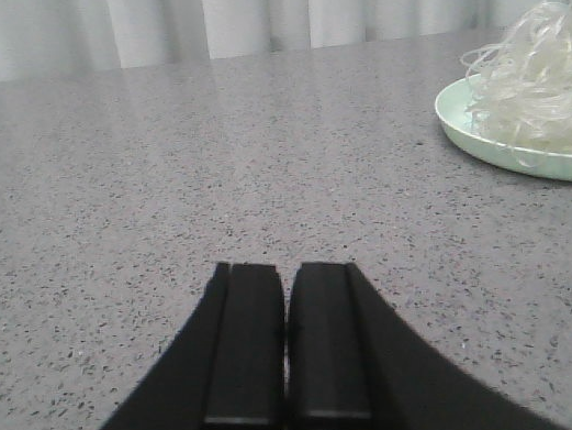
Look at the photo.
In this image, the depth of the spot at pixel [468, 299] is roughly 8.9 in.
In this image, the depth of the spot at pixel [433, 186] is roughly 12.4 in.
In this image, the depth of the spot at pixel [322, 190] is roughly 12.8 in.
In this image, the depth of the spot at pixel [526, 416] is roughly 2.7 in.
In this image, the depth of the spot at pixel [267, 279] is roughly 4.3 in.
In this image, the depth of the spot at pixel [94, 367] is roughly 8.6 in.
